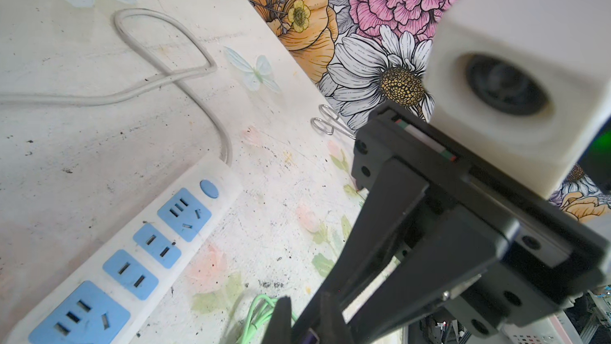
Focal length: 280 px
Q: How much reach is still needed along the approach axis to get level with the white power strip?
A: Estimated 6.0 cm.
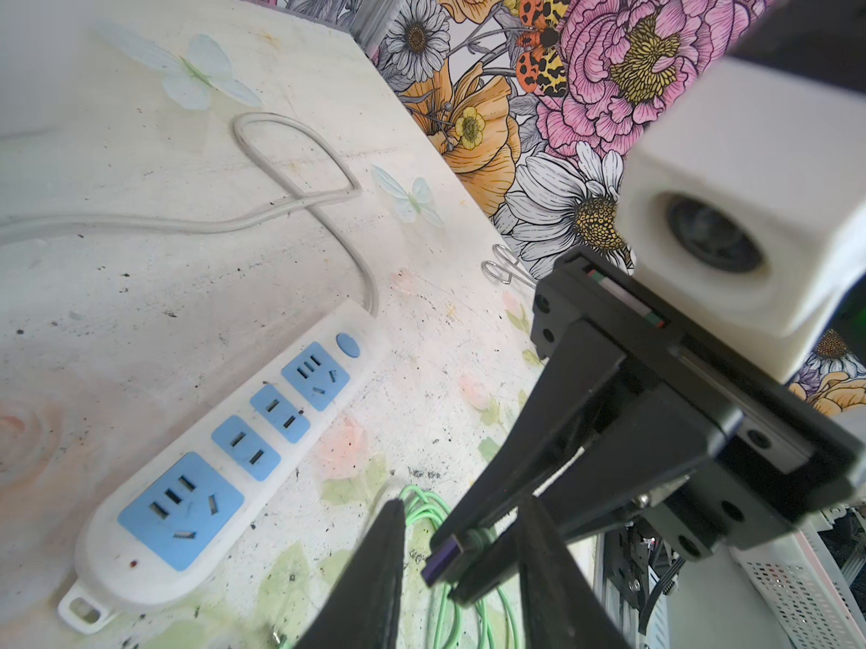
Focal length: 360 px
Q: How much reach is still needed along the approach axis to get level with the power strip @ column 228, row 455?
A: Estimated 7.1 cm.
